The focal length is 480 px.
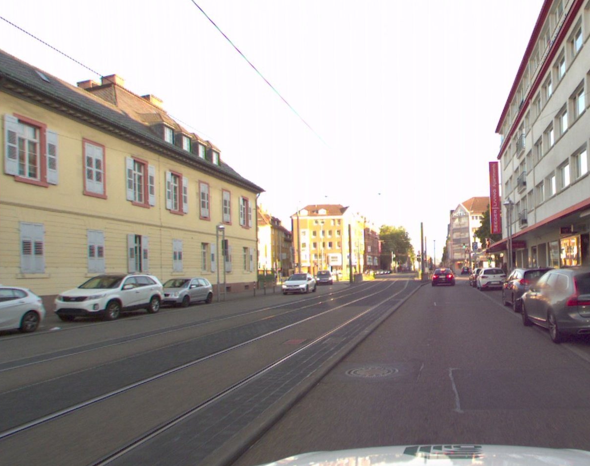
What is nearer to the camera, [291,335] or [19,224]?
[291,335]

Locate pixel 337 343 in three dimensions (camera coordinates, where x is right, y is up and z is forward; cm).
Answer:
(90, -215, 947)

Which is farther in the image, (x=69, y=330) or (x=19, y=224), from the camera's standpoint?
(x=19, y=224)

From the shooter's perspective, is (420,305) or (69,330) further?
(420,305)

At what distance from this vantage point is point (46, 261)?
23.8m

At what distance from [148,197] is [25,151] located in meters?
7.73

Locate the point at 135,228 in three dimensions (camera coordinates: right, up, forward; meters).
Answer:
(-7.91, 0.12, 29.47)

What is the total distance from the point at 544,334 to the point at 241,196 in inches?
1374

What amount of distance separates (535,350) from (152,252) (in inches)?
1021

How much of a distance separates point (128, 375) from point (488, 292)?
22.2 metres

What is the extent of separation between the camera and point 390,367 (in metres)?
7.21

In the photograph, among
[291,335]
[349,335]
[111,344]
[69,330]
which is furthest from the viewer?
[69,330]

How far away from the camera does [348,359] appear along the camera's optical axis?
26.6ft

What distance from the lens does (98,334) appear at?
16.1 m

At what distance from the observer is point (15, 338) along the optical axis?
16.4 m

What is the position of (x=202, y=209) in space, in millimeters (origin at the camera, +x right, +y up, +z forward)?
(-5708, 1501, 36406)

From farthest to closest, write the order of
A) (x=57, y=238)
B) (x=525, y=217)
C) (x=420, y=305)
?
(x=525, y=217) > (x=57, y=238) > (x=420, y=305)

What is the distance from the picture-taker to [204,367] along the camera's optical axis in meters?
8.15

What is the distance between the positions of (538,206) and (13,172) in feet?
88.2

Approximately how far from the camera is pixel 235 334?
478 inches

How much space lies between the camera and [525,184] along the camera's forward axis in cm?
3302

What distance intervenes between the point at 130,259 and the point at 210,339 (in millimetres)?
18437

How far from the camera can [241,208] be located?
42.7 meters
